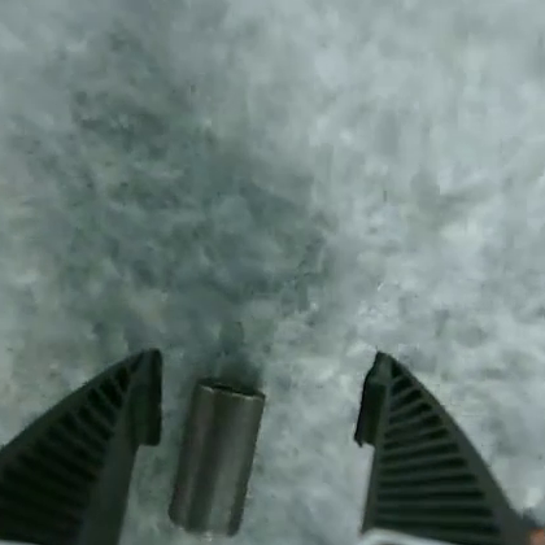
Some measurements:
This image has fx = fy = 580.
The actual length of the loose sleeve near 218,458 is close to 0.035 metres.
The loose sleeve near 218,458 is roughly 0.018 metres across.
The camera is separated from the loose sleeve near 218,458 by 0.139 metres.
